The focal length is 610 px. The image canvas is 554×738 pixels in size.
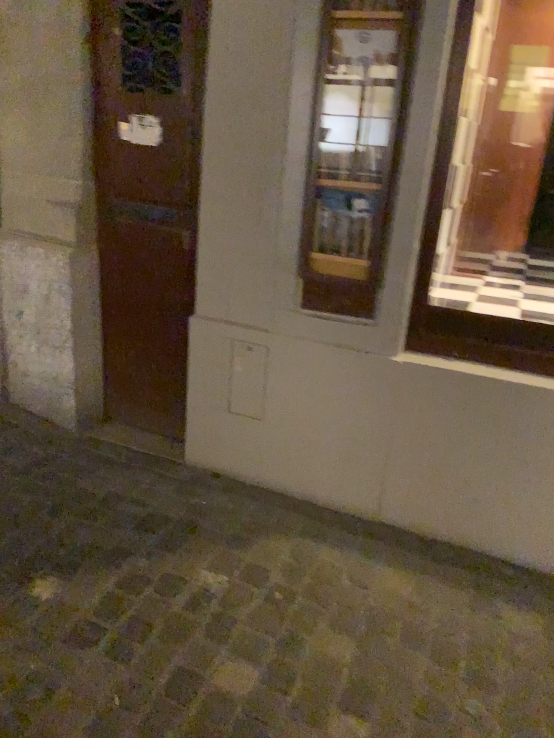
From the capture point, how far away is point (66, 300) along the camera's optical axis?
250 centimetres

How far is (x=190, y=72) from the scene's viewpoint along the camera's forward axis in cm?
215

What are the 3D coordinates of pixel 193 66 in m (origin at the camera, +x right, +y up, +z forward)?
(-0.29, 1.03, 2.14)

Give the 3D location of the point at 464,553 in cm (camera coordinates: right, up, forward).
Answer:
(65, -66, 211)

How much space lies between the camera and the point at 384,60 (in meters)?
1.77

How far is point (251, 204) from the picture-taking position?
2078mm

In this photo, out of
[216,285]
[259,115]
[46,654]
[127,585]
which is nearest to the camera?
[46,654]

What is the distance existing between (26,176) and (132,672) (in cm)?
196

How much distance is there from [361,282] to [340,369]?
307mm

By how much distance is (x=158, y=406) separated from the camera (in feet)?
8.71

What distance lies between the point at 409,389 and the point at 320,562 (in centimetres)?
64

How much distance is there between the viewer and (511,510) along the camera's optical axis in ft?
6.64

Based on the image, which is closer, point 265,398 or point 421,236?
point 421,236

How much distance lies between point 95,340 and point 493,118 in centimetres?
177

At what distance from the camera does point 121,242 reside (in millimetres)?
2492

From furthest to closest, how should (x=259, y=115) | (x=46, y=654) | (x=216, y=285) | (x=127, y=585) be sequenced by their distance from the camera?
(x=216, y=285), (x=259, y=115), (x=127, y=585), (x=46, y=654)

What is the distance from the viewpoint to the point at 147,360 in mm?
2607

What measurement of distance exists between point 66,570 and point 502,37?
252 cm

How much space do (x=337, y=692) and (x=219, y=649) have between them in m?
0.33

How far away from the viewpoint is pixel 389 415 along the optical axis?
2082 mm

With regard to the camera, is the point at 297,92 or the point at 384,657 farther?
the point at 297,92

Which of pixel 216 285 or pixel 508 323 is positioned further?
pixel 216 285

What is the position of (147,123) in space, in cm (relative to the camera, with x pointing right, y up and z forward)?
(-48, 88, 227)
